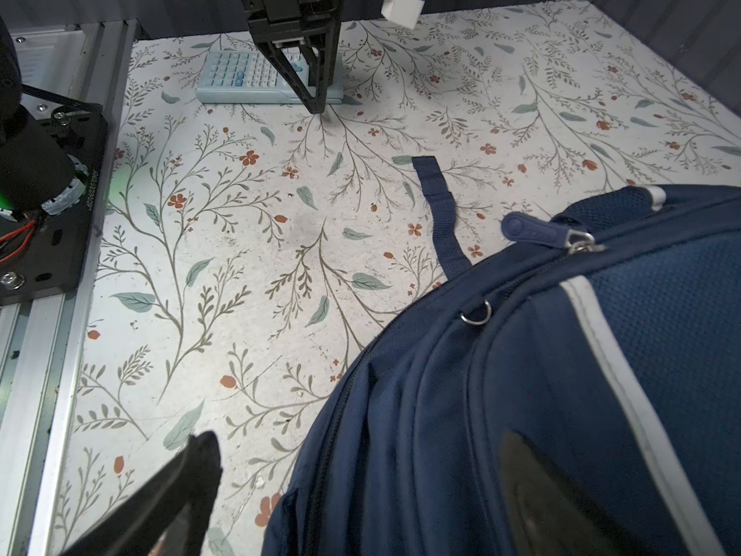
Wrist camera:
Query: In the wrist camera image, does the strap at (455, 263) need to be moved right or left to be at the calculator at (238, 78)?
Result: Left
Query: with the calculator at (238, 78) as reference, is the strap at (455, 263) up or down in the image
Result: Down
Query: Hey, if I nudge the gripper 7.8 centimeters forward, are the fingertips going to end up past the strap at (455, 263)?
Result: No
